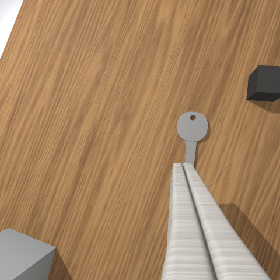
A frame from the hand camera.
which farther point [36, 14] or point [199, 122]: point [36, 14]
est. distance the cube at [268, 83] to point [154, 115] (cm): 7.3
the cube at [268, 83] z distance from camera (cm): 12.2
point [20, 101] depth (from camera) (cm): 16.7
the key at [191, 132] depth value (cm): 13.9
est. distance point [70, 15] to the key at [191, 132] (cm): 14.2
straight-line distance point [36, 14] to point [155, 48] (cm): 11.3
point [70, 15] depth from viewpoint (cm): 16.8
